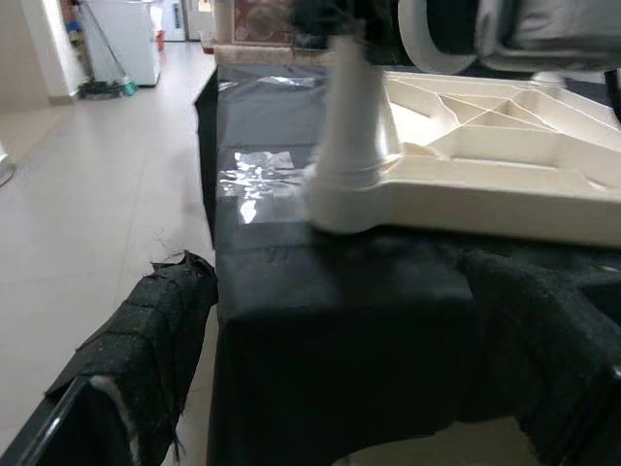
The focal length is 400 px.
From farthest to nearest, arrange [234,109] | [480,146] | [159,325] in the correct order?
[234,109] > [480,146] > [159,325]

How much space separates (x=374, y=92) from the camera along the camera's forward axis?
0.23 m

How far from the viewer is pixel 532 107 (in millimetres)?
494

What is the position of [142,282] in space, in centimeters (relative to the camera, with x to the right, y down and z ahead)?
(-3.6, 1.1, 8.2)

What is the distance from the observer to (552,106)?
45.8cm

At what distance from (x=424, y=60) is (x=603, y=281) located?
0.18m

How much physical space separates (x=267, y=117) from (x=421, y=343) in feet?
1.28

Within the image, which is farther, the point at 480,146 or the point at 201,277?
the point at 480,146

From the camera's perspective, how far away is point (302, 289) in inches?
8.92

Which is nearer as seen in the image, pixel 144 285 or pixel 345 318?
pixel 144 285

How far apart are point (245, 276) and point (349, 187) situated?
0.09 m

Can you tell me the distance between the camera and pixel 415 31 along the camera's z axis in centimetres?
18.3

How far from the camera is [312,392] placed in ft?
0.73

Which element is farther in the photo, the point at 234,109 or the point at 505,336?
the point at 234,109

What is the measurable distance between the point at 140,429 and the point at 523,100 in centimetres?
55.6

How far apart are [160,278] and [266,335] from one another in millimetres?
128

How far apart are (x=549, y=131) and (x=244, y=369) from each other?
1.206 ft

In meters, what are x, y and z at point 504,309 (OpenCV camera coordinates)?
(0.040, 0.017, 0.082)

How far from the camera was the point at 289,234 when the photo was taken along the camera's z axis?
0.28 m

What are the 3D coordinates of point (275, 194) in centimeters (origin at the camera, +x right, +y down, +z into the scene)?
(-3.3, -2.9, 33.3)

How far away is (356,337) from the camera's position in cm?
21.3

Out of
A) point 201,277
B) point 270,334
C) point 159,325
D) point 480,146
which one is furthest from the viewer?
point 480,146

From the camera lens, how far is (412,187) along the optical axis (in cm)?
26.6
